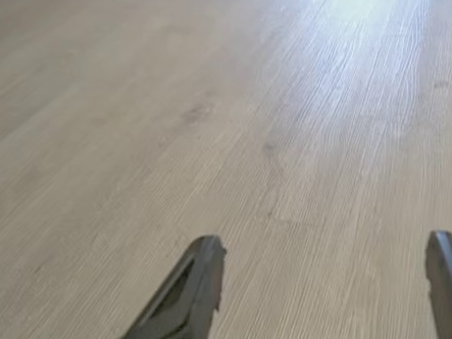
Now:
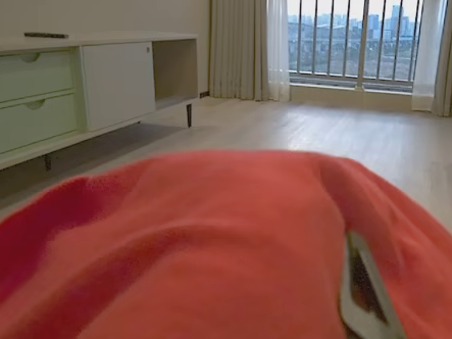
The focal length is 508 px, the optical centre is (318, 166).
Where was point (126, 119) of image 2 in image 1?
out of view
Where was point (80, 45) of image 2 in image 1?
out of view
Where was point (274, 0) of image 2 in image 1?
out of view
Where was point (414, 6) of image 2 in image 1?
out of view
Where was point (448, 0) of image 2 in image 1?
out of view
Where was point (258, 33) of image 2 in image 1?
out of view
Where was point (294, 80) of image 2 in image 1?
out of view
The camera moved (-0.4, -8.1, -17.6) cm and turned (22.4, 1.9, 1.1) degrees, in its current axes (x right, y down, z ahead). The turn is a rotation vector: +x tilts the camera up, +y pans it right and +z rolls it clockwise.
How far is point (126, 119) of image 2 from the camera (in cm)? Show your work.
In image 1: out of view, so can't triangulate
Depth ≈ 206.8 cm
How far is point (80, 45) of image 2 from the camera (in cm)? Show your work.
In image 1: out of view, so can't triangulate
Depth ≈ 172.1 cm
